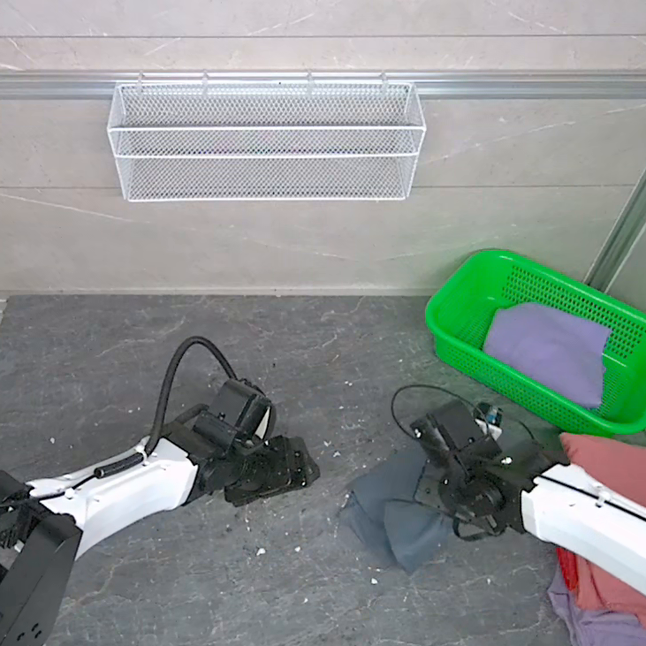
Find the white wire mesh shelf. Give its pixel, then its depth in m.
(160, 152), 0.952 m
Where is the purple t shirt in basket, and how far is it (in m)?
(560, 355), 1.107 m
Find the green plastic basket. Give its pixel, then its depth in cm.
(645, 355), 107.1 cm
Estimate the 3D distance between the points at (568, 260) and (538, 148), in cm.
26.9
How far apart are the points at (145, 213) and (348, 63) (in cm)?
42.5
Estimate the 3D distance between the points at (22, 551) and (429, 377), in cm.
80.1
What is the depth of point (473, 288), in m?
1.167
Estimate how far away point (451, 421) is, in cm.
68.4
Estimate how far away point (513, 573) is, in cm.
89.0
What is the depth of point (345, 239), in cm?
117.8
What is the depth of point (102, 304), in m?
1.216
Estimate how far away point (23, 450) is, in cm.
102.4
